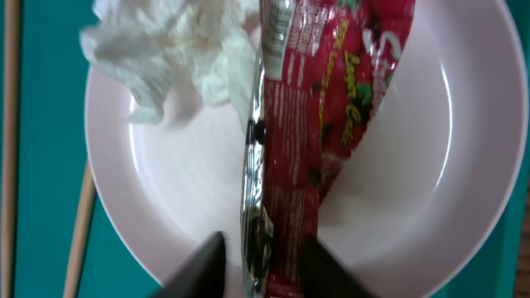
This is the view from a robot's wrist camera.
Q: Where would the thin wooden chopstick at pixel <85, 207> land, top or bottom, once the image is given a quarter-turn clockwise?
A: top
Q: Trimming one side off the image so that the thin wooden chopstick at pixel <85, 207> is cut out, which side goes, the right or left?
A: left
